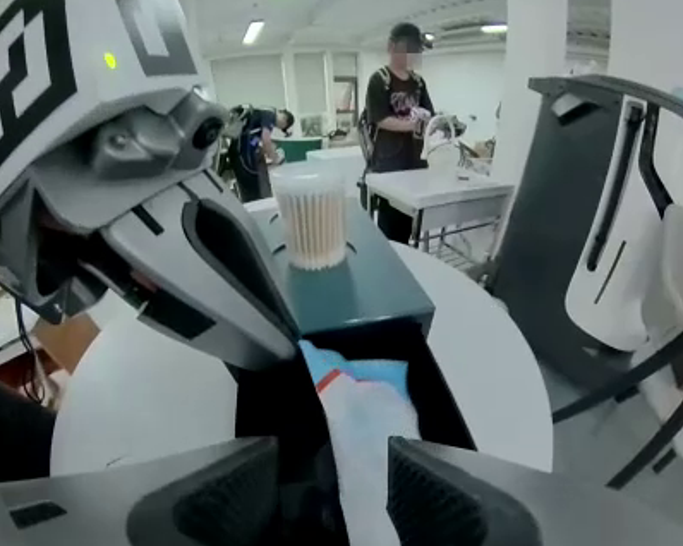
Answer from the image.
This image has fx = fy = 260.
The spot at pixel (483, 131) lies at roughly 4.45 m from the camera.
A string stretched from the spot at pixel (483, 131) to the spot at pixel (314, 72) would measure 3.60 m.
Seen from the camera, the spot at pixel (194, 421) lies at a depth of 0.19 m.
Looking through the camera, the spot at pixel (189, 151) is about 0.12 m away.
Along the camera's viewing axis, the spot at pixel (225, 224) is 0.15 m out.
